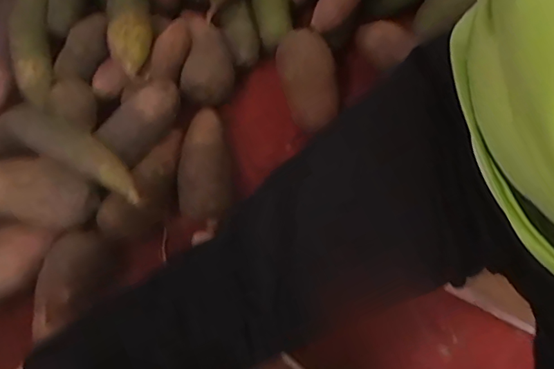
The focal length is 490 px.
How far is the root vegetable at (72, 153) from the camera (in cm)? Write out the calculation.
Edge pixels: (2, 115), (137, 189)
Physical size ≈ 21.0 cm
Size in the image = √((137 - 2)² + (189 - 115)²) = 154 px
Distance from the camera = focal length · physical size / size in the image = 490 · 21.0 / 154 = 66.8 cm
